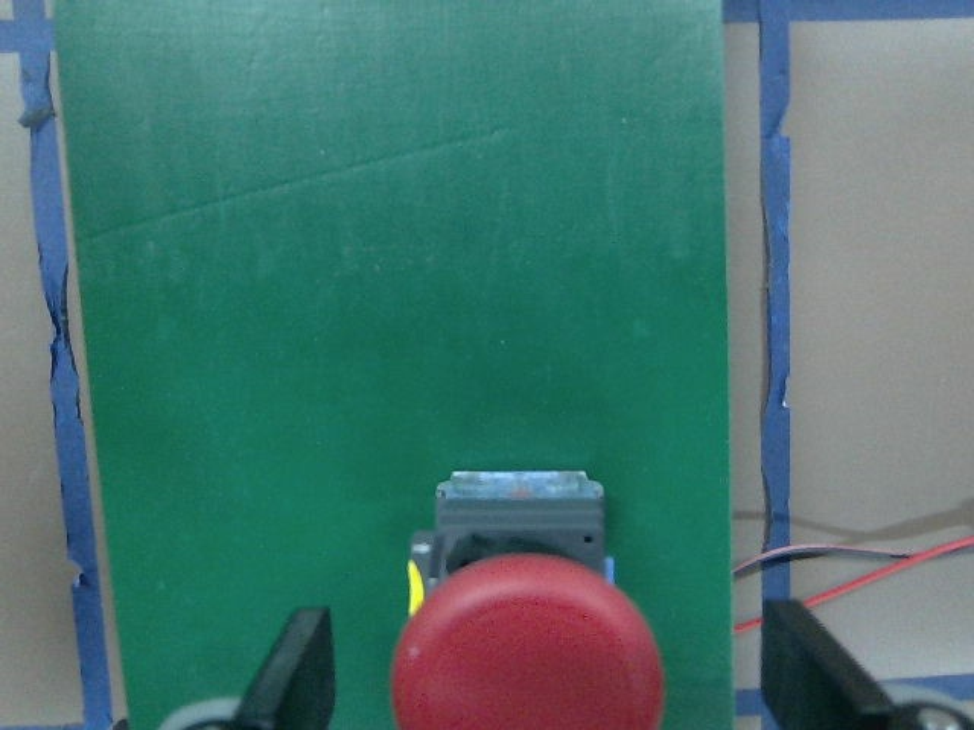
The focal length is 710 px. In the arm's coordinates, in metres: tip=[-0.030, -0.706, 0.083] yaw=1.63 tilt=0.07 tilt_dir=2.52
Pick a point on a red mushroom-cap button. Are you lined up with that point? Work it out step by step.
Red mushroom-cap button: pixel (525, 647)
Spot straight below the gripper: (542, 621)
Offset right in the picture ≈ -0.007 m
Offset up in the picture ≈ 0.007 m, ignoring height (the point only appears below the landing spot because of the viewpoint)
Picture right, in the arm's axes = (cos(yaw), sin(yaw)) = (cos(1.63), sin(1.63)) = (-0.059, 0.998)
Picture up, in the arm's axes = (-sin(yaw), cos(yaw)) = (-0.998, -0.059)
Move = offset right × picture right + offset up × picture up = -0.007 × (-0.059, 0.998) + 0.007 × (-0.998, -0.059) = (-0.007, -0.007) m
Target = tip + move = (-0.030, -0.706) + (-0.007, -0.007) = (-0.037, -0.713) m
Distance to move = √((-0.007)² + (-0.007)²) = 0.010 m
Lined up (within 0.02 m)? 0.010 < 0.02, so yes
